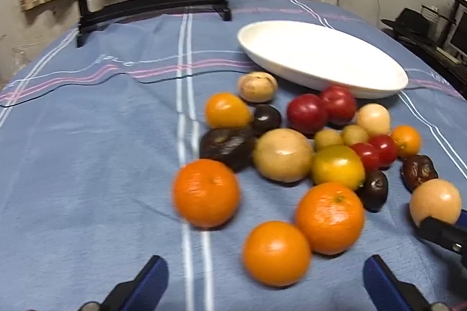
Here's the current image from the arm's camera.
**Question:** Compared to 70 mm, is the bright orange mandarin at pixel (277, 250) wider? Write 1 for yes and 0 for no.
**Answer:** 0

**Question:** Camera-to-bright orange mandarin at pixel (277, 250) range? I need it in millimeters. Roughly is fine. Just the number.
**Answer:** 127

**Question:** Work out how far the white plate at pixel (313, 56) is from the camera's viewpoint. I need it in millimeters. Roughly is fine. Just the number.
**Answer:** 354

